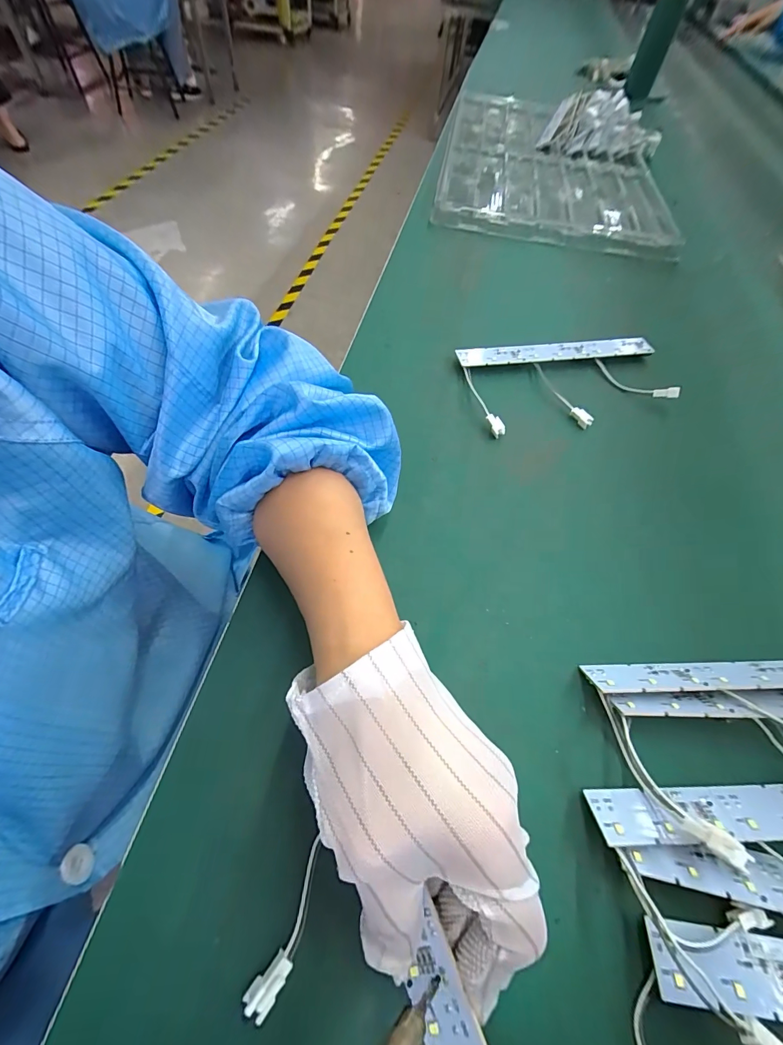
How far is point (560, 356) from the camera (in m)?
0.359
